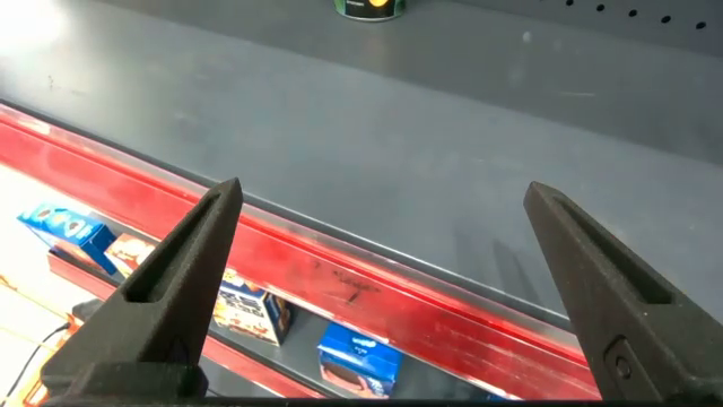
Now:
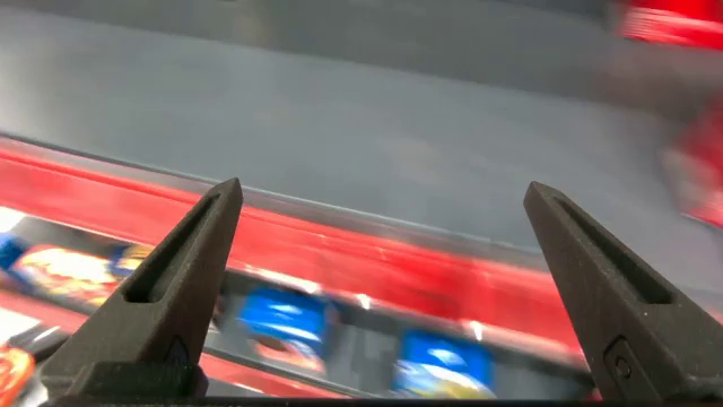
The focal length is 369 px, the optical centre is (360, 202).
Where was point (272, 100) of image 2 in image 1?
[431, 153]
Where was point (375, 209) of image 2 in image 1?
hidden
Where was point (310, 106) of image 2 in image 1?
[474, 166]
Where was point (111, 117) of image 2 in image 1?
[263, 152]
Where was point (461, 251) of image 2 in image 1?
hidden
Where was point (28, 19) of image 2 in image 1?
[173, 31]
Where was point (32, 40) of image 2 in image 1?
[178, 53]
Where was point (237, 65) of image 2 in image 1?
[387, 104]
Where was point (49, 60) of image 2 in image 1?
[195, 78]
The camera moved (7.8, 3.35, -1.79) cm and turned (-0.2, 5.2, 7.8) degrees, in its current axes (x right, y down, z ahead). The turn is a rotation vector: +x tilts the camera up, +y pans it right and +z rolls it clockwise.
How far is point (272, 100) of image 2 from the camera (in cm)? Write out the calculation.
Match in image 1: (431, 153)
Lens distortion: small
With the camera's turn undone = (431, 153) rotated by (0.2, -5.2, -7.8) degrees = (390, 145)
Shift in x = 390 - 272 = 118 px
Pixels from centre = 390 - 360 = 30 px
Depth = (focal length * move right - pixels from centre * move ahead) / shift = (369 * 7.8 - 30 * (-1.79)) / 118 = (2878.2 - (-53.7)) / 118 = 2931.9 / 118 = 24.8 cm
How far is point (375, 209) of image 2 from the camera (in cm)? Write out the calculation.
Match in image 1: hidden, so can't triangulate
Estimated depth ≈ 19.3 cm
